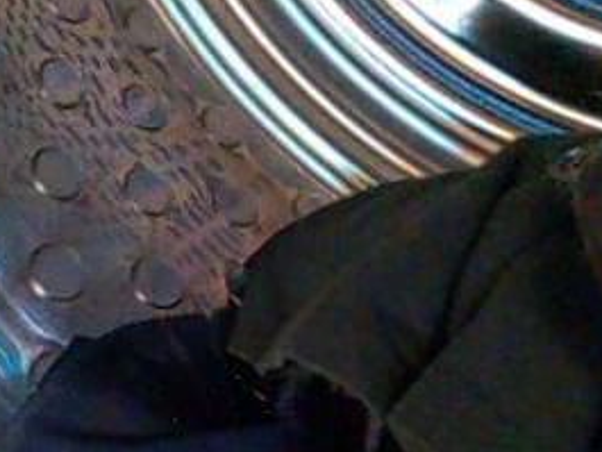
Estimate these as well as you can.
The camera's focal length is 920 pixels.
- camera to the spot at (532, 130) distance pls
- 0.450 metres.
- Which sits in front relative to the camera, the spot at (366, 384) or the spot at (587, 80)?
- The spot at (366, 384).
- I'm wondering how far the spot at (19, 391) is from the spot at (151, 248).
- 0.103 metres.
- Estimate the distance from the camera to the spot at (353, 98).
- 0.461 metres.
